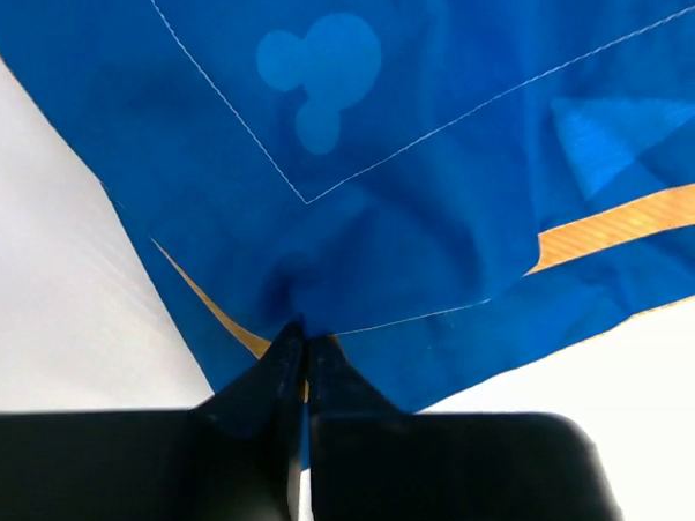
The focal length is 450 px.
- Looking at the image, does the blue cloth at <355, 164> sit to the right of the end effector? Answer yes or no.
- yes
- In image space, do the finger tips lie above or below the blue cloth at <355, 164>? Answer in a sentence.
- In the frame, the finger tips are below the blue cloth at <355, 164>.
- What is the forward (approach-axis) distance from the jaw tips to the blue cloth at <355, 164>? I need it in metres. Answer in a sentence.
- Projected onto the approach axis, the distance from the fingertips to the blue cloth at <355, 164> comes to 0.029 metres.
